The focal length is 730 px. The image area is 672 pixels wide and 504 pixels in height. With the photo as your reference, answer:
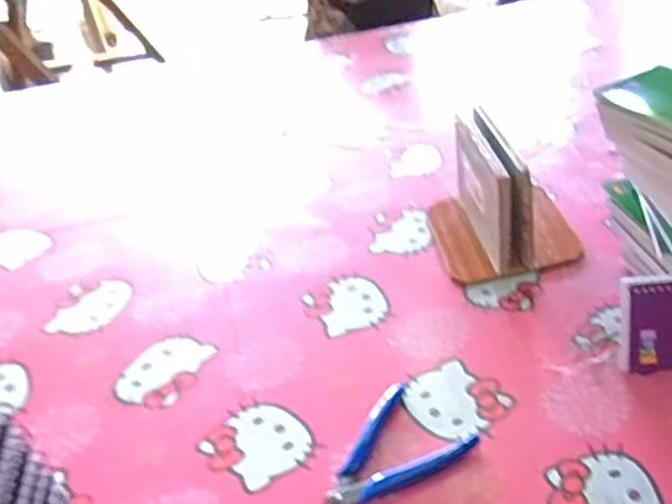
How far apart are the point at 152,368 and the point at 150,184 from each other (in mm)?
345

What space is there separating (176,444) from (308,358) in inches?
4.99

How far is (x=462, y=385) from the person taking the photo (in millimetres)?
590

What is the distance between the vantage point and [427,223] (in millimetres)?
780

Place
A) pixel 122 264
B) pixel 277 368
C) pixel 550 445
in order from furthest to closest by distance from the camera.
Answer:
pixel 122 264, pixel 277 368, pixel 550 445

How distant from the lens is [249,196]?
35.39 inches

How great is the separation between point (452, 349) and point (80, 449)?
0.308 m

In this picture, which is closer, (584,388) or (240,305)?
(584,388)

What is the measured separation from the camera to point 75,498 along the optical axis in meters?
0.573

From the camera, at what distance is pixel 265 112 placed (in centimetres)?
115.6

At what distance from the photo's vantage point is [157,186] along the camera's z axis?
952 mm

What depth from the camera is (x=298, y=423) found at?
1.946 feet

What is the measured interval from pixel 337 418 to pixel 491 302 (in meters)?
0.182

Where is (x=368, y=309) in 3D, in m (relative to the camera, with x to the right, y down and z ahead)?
(0.032, 0.054, 0.688)

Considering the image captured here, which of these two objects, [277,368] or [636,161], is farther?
[277,368]

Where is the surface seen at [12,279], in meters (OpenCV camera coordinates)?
(-0.330, 0.028, 0.818)

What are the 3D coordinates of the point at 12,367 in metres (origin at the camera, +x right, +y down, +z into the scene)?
(-0.286, 0.104, 0.709)

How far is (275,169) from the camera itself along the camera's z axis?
951 millimetres

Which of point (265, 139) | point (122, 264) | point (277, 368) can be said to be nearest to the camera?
point (277, 368)

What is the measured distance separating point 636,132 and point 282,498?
391 mm

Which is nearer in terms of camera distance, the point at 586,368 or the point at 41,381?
the point at 586,368

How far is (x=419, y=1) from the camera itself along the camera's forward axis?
6.290ft

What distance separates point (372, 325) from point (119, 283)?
27.9 cm
